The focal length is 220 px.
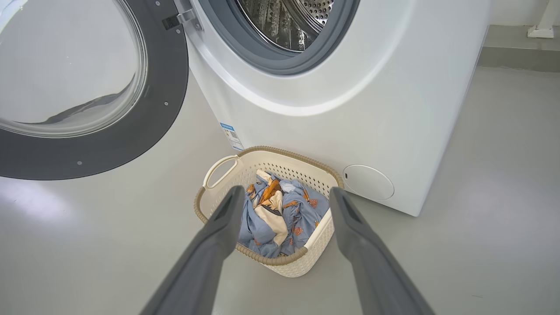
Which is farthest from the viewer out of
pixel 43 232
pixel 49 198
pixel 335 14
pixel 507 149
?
pixel 49 198

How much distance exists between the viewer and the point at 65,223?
69.3cm

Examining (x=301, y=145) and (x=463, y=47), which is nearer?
(x=463, y=47)

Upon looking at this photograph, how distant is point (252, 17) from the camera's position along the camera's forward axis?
41.9cm

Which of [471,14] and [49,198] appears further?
[49,198]

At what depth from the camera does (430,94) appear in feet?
0.799

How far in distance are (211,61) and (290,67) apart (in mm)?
202

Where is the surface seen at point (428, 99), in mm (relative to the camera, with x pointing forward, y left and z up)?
(249, -175, 65)

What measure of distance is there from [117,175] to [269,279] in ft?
2.401

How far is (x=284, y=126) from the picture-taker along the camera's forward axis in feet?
1.521

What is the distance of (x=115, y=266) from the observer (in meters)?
0.531

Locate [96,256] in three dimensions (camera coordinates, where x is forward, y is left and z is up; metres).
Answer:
(0.566, 0.483, -0.270)

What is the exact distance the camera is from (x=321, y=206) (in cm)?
44.4

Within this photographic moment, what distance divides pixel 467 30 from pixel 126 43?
0.480m

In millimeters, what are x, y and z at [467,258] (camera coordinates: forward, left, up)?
(351, -316, -172)

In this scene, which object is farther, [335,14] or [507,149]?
[507,149]

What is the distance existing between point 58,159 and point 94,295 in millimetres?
336

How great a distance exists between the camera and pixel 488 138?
1.678 feet

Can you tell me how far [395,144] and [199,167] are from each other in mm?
594

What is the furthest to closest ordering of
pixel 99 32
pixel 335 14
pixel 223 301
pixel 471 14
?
pixel 223 301 > pixel 99 32 > pixel 335 14 > pixel 471 14

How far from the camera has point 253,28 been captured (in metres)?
0.417

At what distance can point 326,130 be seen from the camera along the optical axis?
0.390 metres

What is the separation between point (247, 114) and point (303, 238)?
0.302 meters
